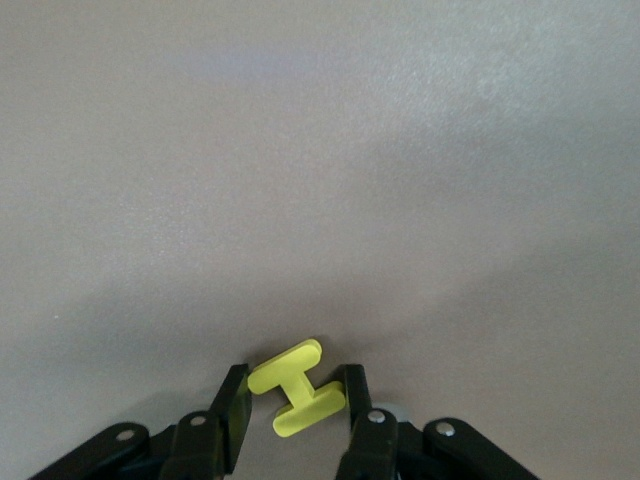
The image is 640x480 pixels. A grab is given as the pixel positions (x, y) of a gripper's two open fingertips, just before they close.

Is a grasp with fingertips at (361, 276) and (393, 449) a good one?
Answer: No

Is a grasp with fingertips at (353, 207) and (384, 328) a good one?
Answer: No

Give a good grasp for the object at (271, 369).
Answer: [[236, 314], [360, 446]]

